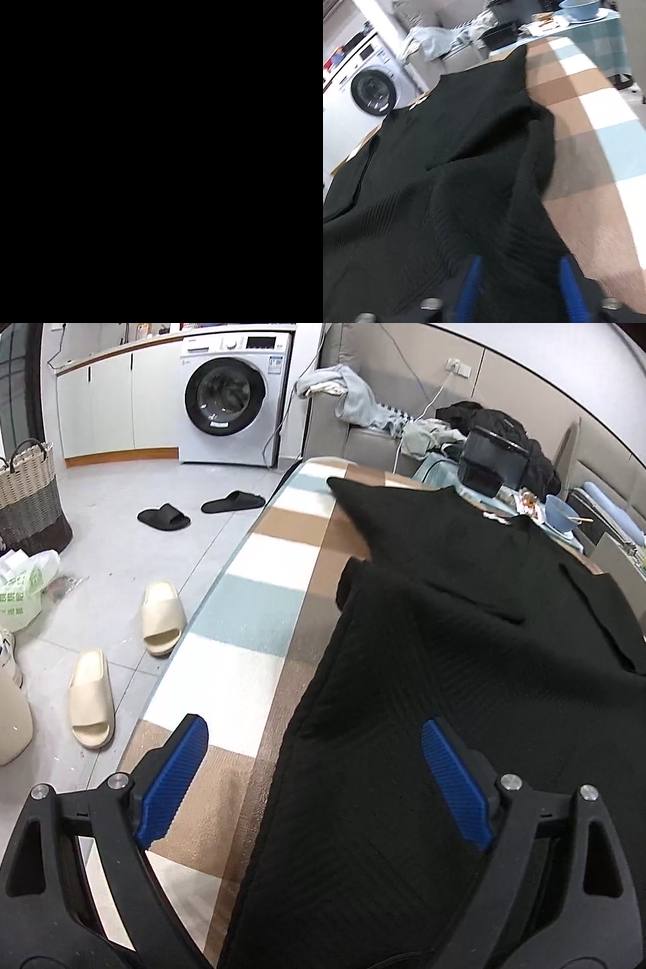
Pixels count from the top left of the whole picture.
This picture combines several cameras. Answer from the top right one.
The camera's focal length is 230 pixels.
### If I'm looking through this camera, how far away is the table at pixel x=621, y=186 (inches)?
6.3in

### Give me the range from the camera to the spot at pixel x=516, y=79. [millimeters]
337mm

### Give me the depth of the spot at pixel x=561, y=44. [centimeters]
43.2cm

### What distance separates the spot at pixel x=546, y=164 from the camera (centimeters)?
20.4cm

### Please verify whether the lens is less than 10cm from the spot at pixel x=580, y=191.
No

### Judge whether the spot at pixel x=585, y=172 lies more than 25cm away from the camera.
No

